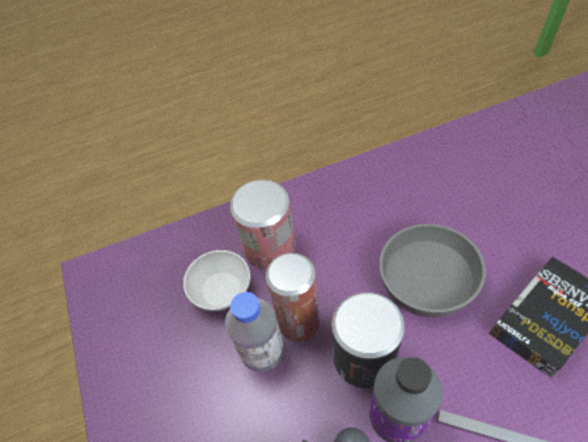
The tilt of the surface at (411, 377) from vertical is 90 degrees.
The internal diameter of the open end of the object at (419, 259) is 123 millimeters.
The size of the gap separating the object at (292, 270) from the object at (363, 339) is 30 millimeters.
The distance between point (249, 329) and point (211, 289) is 167 millimeters.
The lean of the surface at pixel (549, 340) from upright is 90 degrees.
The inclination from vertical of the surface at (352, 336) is 90 degrees.
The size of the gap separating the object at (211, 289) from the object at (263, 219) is 9 millimeters.
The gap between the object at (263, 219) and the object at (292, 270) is 60 millimeters.
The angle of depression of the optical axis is 54 degrees.
